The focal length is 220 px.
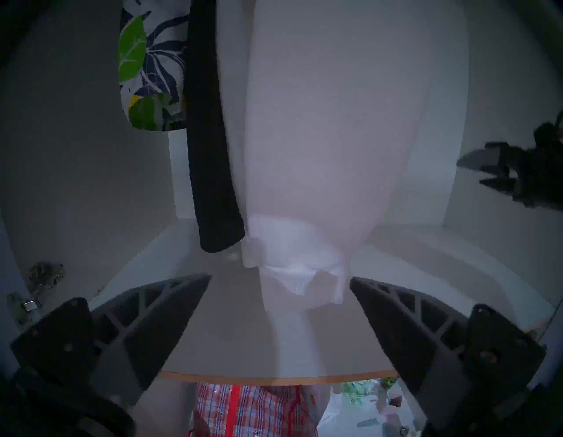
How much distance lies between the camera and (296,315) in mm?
272

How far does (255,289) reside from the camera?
32.4 cm
